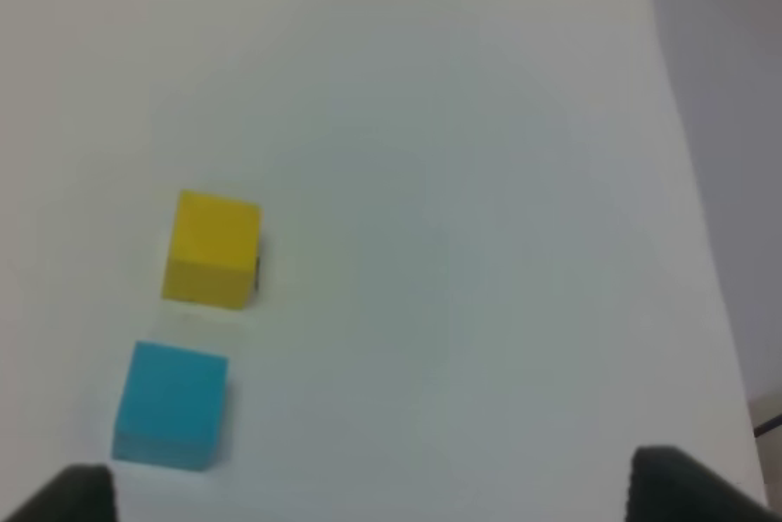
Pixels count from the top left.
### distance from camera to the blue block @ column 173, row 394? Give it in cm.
35.3 cm

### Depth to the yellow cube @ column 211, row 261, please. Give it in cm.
38.6 cm

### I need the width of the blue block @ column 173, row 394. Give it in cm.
4.0 cm

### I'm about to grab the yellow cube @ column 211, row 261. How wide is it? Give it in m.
0.039 m

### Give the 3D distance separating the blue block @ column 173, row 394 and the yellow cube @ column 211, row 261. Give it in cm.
6.6 cm

